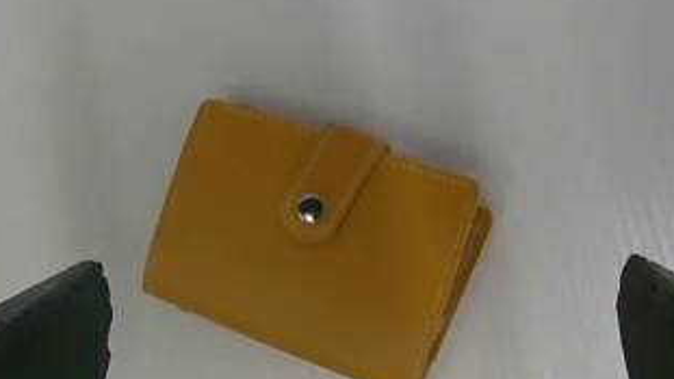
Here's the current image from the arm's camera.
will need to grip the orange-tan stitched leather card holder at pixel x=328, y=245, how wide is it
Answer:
0.109 m
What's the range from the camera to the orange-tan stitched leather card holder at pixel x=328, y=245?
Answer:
0.290 m
